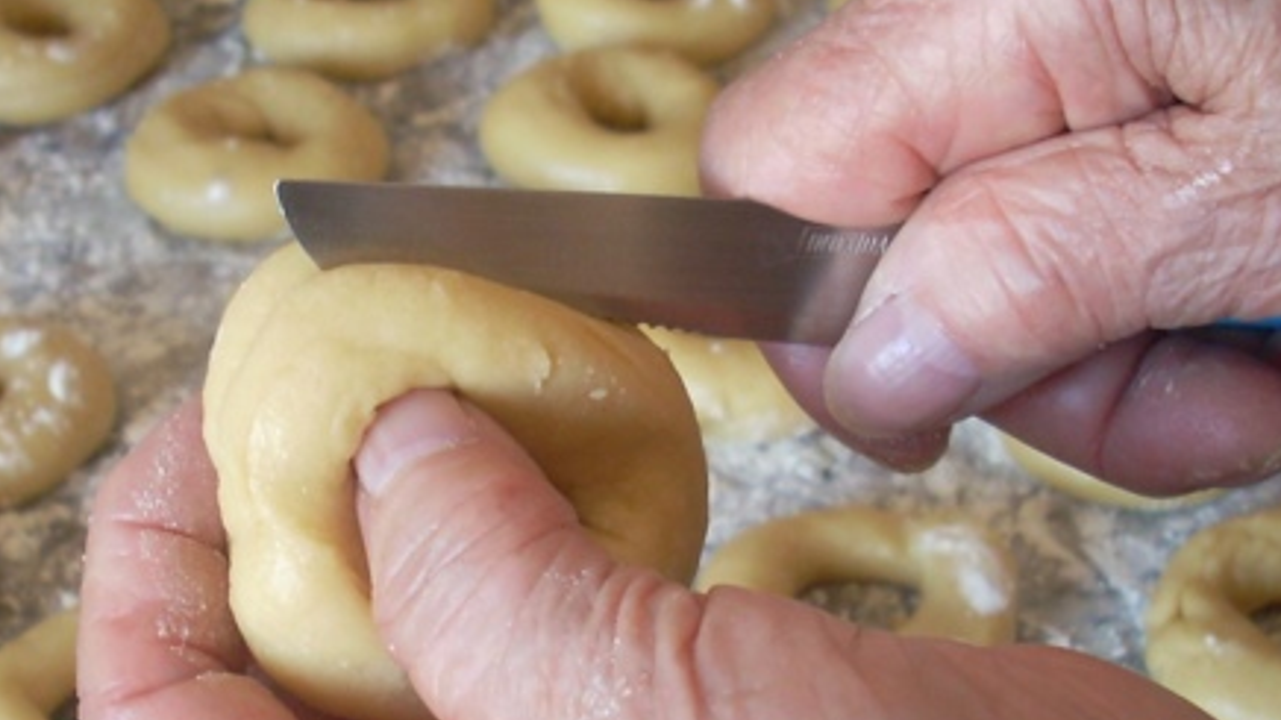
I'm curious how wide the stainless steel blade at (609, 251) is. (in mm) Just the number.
17
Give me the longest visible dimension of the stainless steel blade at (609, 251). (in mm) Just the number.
79
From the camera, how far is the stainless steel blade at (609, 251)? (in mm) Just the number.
396
